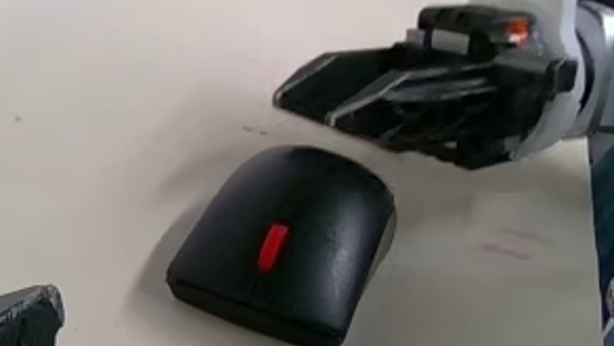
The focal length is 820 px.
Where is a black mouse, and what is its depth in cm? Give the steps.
Pixel: (281, 256)
Edges: (210, 204), (368, 278)
Size in the image = sqrt((368 - 210)^2 + (278 - 204)^2) = 174 px
True size ≈ 5.6 cm
Depth = focal length * true size / size in the image = 820 * 5.6 / 174 = 26.4 cm
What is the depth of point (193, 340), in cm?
24.1
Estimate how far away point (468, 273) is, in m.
0.305
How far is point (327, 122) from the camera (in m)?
0.299
